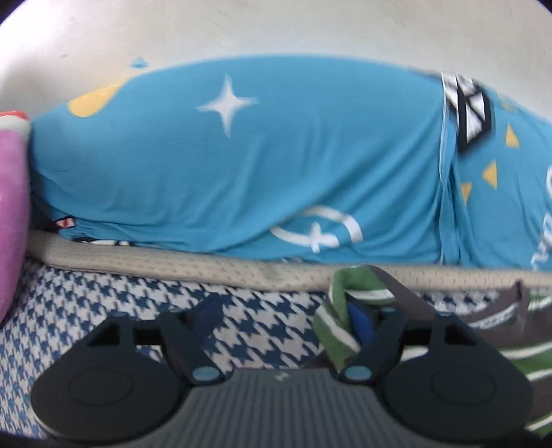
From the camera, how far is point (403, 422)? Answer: Roughly 4.0 cm.
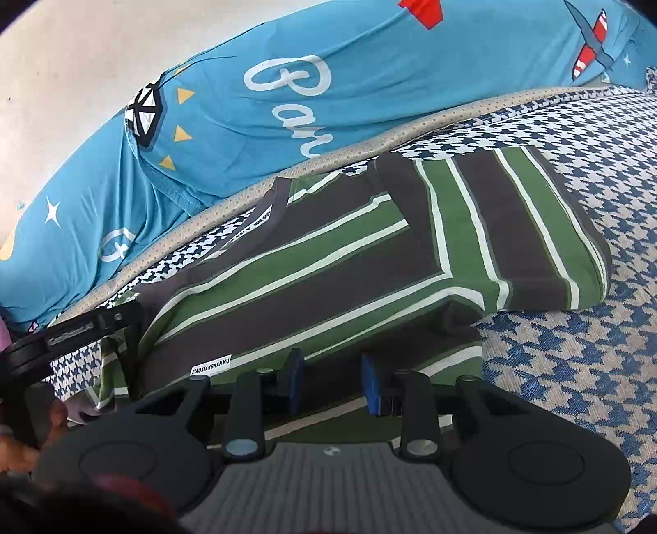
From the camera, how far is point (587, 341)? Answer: Roughly 13.6 cm.
